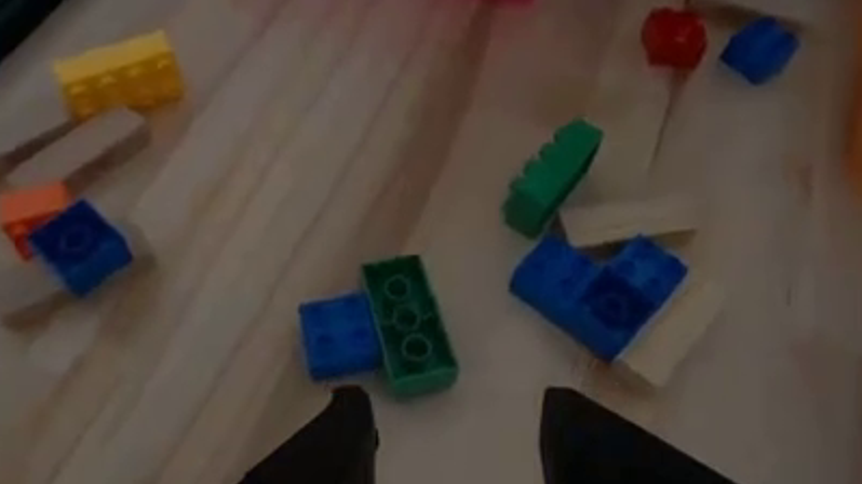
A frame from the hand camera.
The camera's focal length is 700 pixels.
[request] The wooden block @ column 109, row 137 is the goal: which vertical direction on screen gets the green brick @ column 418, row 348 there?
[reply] up
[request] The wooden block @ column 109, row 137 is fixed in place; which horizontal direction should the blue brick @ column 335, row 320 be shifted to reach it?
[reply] left
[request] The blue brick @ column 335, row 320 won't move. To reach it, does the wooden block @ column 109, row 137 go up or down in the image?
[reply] down
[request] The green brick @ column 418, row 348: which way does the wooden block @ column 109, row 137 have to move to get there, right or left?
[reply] right
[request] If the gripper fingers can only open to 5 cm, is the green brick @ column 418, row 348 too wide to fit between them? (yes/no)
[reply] no
